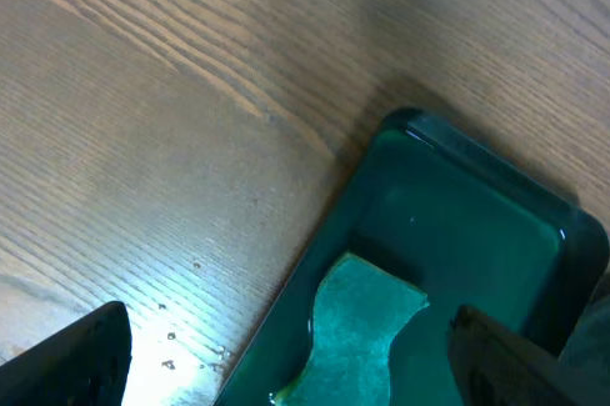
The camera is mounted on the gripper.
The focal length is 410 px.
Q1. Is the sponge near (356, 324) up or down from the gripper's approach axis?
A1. down

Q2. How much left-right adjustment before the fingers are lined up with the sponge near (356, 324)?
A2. 4.5 centimetres to the right

